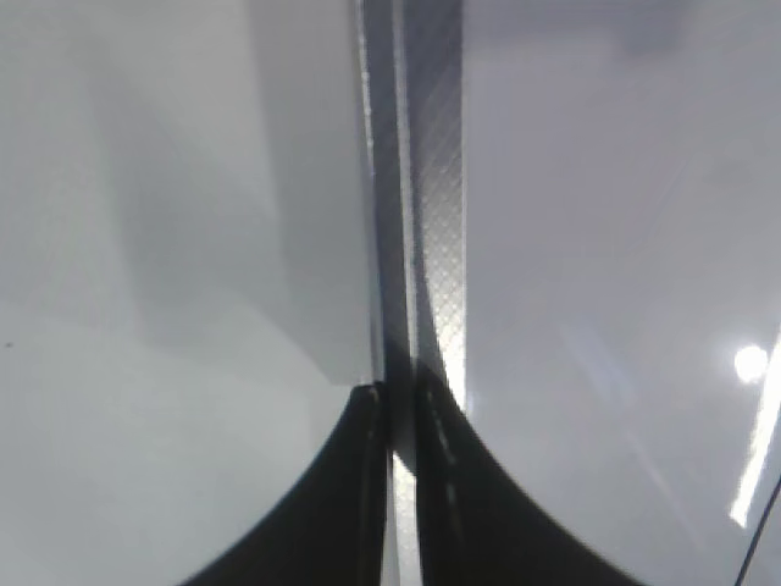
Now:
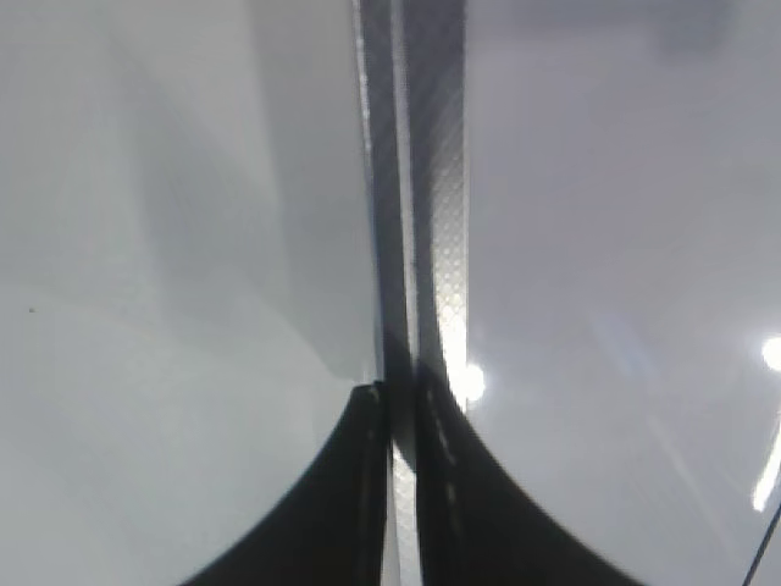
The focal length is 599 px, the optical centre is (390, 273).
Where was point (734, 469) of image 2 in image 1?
[711, 478]
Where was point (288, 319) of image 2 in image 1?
[286, 326]
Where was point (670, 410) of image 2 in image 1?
[650, 420]
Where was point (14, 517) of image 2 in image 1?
out of view
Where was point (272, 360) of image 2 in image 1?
[269, 367]
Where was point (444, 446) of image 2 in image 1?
on the gripper
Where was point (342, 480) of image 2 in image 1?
on the gripper
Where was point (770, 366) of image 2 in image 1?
[743, 377]
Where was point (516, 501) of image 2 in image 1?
on the gripper
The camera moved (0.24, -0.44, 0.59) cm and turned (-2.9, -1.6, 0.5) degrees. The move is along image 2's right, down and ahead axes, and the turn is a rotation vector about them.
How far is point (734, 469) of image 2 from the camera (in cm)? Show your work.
In image 1: (711, 478)
Lens distortion: small
Without the rotation = (711, 478) rotated by (2.9, 1.6, -0.5) degrees = (729, 445)
Shift in y = 445 − 469 = -24 px
Pixels from centre = 445 − 273 = 172 px
Depth = (focal length × move down − pixels from centre × move ahead) ÷ shift = (599 × (-0.44) − 172 × 0.59) ÷ (-24) = (-263.56 − 101.48) ÷ (-24) = -365.04 ÷ (-24) = 15.2 cm
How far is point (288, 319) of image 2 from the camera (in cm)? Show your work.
In image 1: (286, 326)
Lens distortion: small
Without the rotation = (286, 326) rotated by (2.9, 1.6, -0.5) degrees = (304, 296)
Shift in y = 296 − 319 = -23 px
Pixels from centre = 296 − 273 = 23 px
Depth = (focal length × move down − pixels from centre × move ahead) ÷ shift = (599 × (-0.44) − 23 × 0.59) ÷ (-23) = (-263.56 − 13.57) ÷ (-23) = -277.13 ÷ (-23) = 12.0 cm
